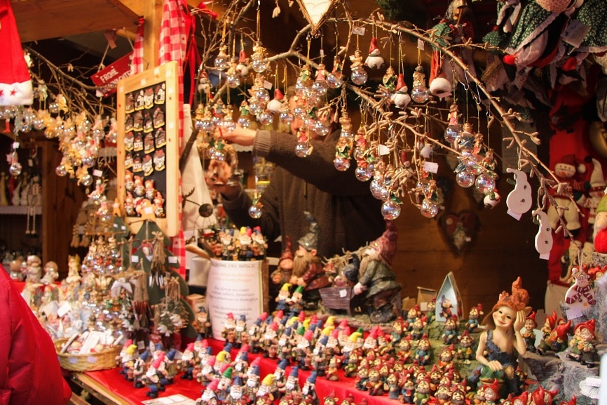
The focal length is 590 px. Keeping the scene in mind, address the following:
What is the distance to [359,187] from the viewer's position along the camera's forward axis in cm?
299

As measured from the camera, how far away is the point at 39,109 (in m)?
3.64

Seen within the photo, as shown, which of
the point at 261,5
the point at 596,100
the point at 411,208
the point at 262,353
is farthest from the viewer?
the point at 411,208

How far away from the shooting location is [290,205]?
319 cm

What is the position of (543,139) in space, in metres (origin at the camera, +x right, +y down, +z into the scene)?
(1.60, -0.42, 4.06)

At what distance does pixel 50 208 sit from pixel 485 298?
3766 mm

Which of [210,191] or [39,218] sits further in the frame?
[39,218]

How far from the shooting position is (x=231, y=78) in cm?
240

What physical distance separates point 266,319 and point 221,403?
1.90 feet

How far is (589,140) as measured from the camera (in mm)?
3359

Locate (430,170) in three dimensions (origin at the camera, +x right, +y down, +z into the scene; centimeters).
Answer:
(39, -10, 187)

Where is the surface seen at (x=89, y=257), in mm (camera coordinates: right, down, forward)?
(-1025, 265, 2799)

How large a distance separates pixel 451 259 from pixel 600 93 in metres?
2.45

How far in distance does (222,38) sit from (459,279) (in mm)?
2959

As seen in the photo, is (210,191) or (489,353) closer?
(489,353)

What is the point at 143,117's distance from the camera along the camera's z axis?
9.17ft

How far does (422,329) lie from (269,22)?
240 centimetres

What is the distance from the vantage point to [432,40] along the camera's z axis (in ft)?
6.56

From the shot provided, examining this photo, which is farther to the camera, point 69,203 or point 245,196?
point 69,203

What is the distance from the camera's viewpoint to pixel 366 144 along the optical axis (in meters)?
2.04

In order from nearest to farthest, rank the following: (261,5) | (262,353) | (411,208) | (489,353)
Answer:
(489,353) < (262,353) < (261,5) < (411,208)

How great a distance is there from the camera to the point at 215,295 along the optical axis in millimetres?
2727

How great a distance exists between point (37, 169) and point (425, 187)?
4.24 m
